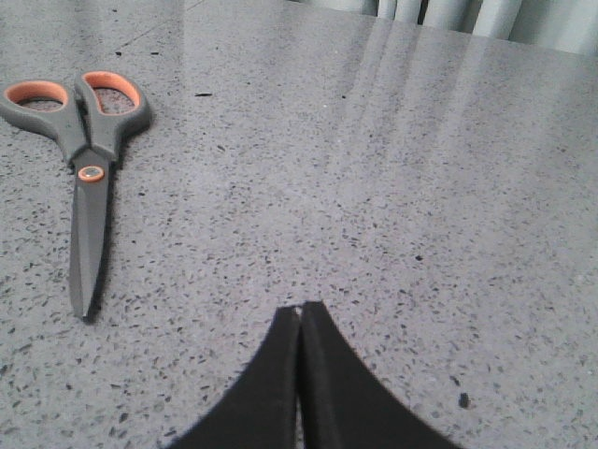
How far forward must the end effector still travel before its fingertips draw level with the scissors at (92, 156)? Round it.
It's 0.13 metres.
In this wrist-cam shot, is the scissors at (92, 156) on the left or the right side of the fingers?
The scissors at (92, 156)? left.
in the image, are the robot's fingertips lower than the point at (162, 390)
No.
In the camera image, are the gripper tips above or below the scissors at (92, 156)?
The gripper tips appear below the scissors at (92, 156) in the camera image.
